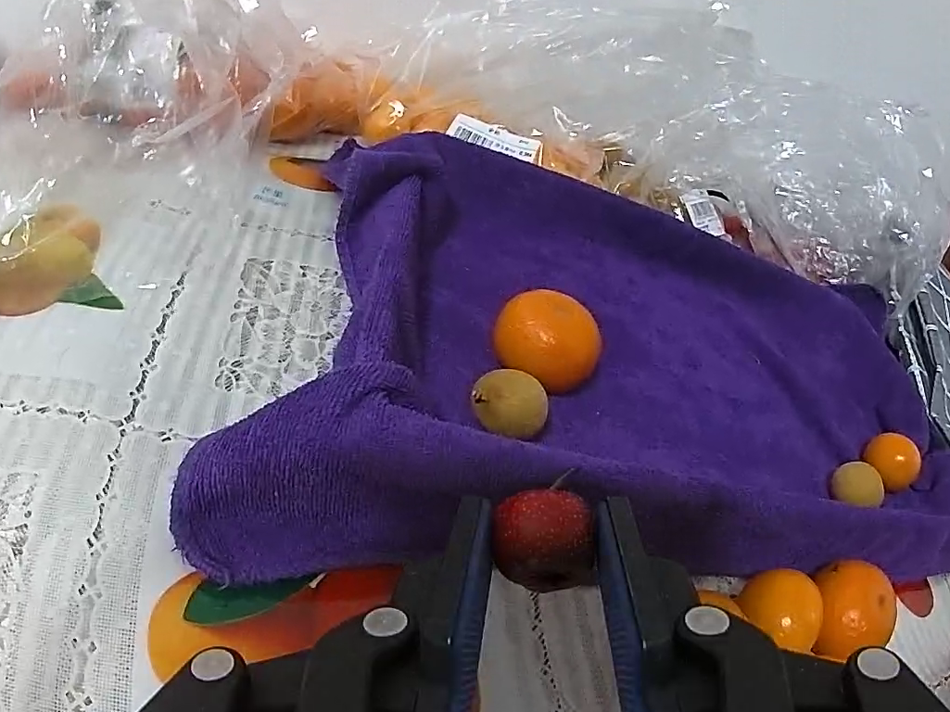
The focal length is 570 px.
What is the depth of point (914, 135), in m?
0.321
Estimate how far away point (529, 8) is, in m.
0.335
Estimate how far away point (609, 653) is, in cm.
15.2
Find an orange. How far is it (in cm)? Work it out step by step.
Pixel: (549, 337)
Edges: (501, 310), (595, 365)
Apparent size = sqrt((595 - 501)**2 + (365 - 310)**2) = 109 px
Physical size ~ 4.1 cm
Distance = focal length * physical size / apparent size = 570 * 4.1 / 109 = 21.4 cm
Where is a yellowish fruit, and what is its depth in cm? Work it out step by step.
Pixel: (507, 400)
Edges: (471, 404), (548, 404)
Apparent size = 548 - 471 = 77 px
Physical size ~ 2.5 cm
Distance = focal length * physical size / apparent size = 570 * 2.5 / 77 = 18.5 cm
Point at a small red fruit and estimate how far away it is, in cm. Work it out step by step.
Pixel: (543, 529)
Edges: (539, 489), (545, 590)
Apparent size = sqrt((545 - 539)**2 + (590 - 489)**2) = 101 px
Physical size ~ 2.1 cm
Distance = focal length * physical size / apparent size = 570 * 2.1 / 101 = 11.9 cm
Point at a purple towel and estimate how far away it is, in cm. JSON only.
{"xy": [739, 379], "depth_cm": 29.0}
